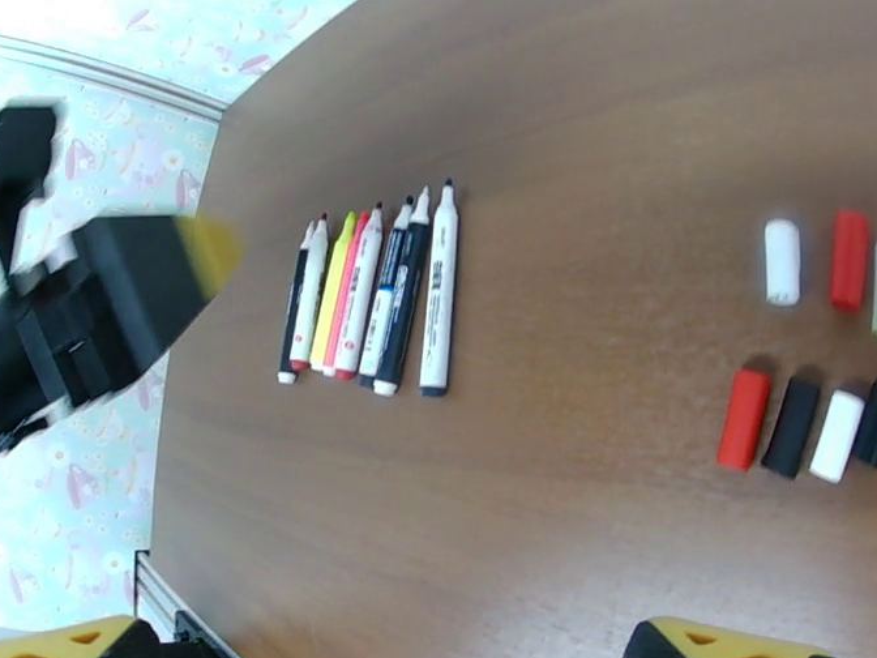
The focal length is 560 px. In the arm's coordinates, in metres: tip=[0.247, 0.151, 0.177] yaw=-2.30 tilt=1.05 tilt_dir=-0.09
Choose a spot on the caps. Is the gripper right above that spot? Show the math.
Caps: pixel (848, 278)
Where the gripper would land: (694, 562)
Error right in the image ≈ 0.089 m
Error up in the image ≈ 0.098 m
Image right, in the arm's axes = (cos(yaw), sin(yaw)) = (cos(-2.30), sin(-2.30)) = (-0.666, -0.746)
Image up, in the arm's axes = (-sin(yaw), cos(yaw)) = (0.746, -0.666)
Move = error right × image right + error up × image up = 0.089 × (-0.666, -0.746) + 0.098 × (0.746, -0.666) = (0.014, -0.132) m
Target = tip + move = (0.247, 0.151) + (0.014, -0.132) = (0.261, 0.019) m
Distance to move = √(0.014² + (-0.132)²) = 0.133 m
Lined up (within 0.02 m)? 0.133 ≥ 0.02, so no
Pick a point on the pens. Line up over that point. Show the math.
Pens: pixel (368, 294)
Where the gripper would land: (694, 562)
Error right in the image ≈ -0.202 m
Error up in the image ≈ 0.183 m
Image right, in the arm's axes = (cos(yaw), sin(yaw)) = (cos(-2.30), sin(-2.30)) = (-0.666, -0.746)
Image up, in the arm's axes = (-sin(yaw), cos(yaw)) = (0.746, -0.666)
Move = error right × image right + error up × image up = -0.202 × (-0.666, -0.746) + 0.183 × (0.746, -0.666) = (0.271, 0.029) m
Target = tip + move = (0.247, 0.151) + (0.271, 0.029) = (0.518, 0.180) m
Distance to move = √(0.271² + 0.029²) = 0.273 m
Lined up before moving (within 0.02 m)? 0.273 ≥ 0.02, so no
